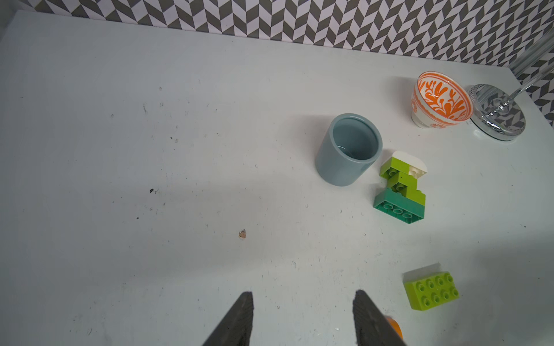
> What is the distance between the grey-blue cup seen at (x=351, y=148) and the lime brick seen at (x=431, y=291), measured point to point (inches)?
Somewhere around 8in.
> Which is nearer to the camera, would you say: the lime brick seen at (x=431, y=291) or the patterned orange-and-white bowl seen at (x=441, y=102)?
I'd say the lime brick.
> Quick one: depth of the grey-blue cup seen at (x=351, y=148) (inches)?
That's 12in.
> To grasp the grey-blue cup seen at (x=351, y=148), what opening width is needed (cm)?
I'd estimate 7cm.
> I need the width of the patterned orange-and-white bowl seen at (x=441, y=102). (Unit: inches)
Somewhere near 5in.
